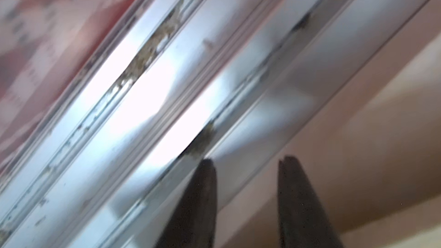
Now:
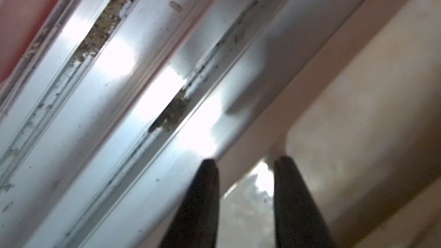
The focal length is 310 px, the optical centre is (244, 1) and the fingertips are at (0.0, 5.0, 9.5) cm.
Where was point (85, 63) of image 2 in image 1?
[122, 91]
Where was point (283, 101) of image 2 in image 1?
[300, 139]
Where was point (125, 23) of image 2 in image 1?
[162, 56]
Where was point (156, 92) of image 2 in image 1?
[186, 122]
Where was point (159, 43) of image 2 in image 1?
[191, 77]
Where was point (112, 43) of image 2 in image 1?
[148, 74]
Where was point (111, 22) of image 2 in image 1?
[149, 55]
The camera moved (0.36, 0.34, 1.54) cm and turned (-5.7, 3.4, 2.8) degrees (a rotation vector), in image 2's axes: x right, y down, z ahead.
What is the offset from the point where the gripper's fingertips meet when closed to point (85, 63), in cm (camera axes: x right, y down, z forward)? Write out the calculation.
Match in image 1: (122, 91)
Lens distortion: small
Without the rotation = (122, 91) rotated by (5.7, -3.4, -2.8) degrees = (107, 66)
Disparity in x = 107 - 85 = 22 px
Pixels from centre = 107 - 244 = -137 px
Depth = (focal length · move right - pixels from centre · move ahead) / disparity = (310 · 0.36 - (-137) · 1.54) / 22 = (111.6 - (-210.98)) / 22 = 322.58 / 22 = 14.7 cm
Right of the camera ≈ -7.6 cm
Down from the camera ≈ 2.8 cm
Offset = (right, down, depth) - fingertips = (-7.6, 2.8, 14.7) - (0.0, 5.0, 9.5) = (-7.6, -2.2, 5.2) cm
Is that point where the fingertips would close? no
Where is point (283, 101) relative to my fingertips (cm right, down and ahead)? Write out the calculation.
Match in image 1: (300, 139)
Lens distortion: small
Without the rotation = (300, 139) rotated by (5.7, -3.4, -2.8) degrees = (285, 100)
Disparity in x = 285 - 283 = 2 px, too small to triangulate
Estimated depth ≈ 10.2 cm
Right of the camera ≈ 1.3 cm
Down from the camera ≈ 3.1 cm
Offset = (right, down, depth) - fingertips = (1.3, 3.1, 10.2) - (0.0, 5.0, 9.5) = (1.3, -1.9, 0.7) cm
Is that point where the fingertips would close? maybe
